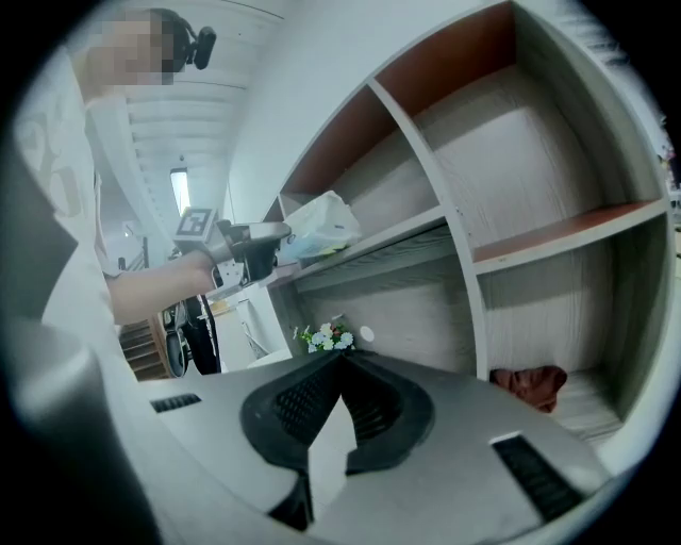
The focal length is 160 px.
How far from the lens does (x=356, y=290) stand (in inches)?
17.17

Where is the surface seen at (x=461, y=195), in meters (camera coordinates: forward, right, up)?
(0.217, 0.201, 0.125)

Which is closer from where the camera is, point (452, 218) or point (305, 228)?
point (452, 218)

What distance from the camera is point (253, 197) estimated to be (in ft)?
3.02

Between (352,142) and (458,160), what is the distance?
19.8 centimetres

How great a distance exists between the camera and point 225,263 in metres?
0.22

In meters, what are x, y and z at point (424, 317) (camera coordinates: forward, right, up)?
(0.315, 0.178, -0.102)

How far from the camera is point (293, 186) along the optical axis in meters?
0.36

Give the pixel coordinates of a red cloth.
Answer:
(530,384)

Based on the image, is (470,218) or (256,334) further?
(256,334)

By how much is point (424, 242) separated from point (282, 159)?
2.162 ft

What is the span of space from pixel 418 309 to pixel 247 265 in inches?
13.85

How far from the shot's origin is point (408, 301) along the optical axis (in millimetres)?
335

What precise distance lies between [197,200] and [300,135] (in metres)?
2.61

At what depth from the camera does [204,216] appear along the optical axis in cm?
20.2

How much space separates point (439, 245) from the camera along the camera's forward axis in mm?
255

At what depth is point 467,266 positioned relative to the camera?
138 mm
